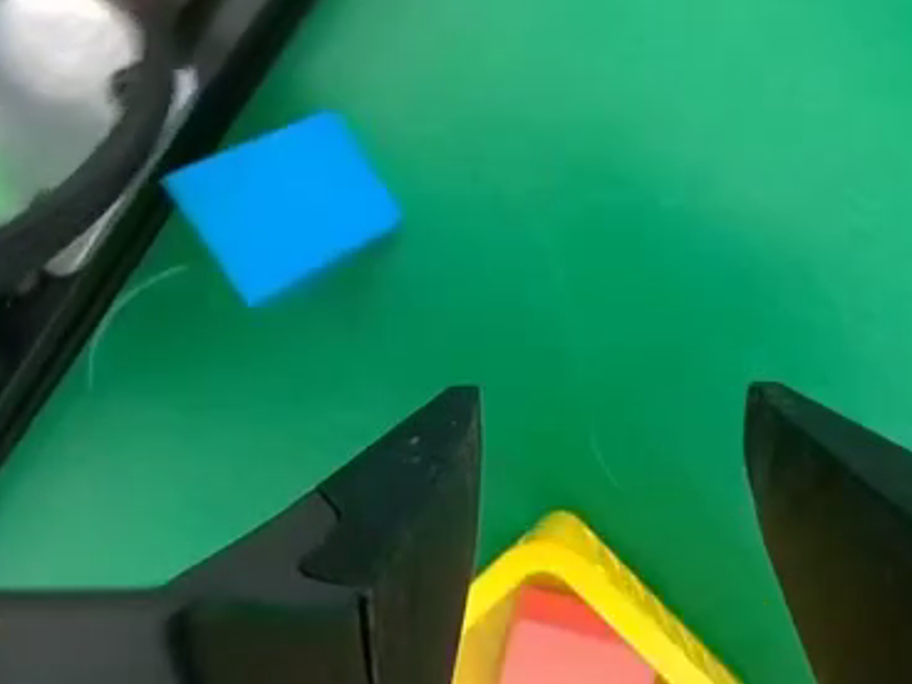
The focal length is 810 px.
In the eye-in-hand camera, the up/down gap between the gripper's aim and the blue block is 1.8 centimetres up.
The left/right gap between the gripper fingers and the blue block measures 5.8 centimetres left.
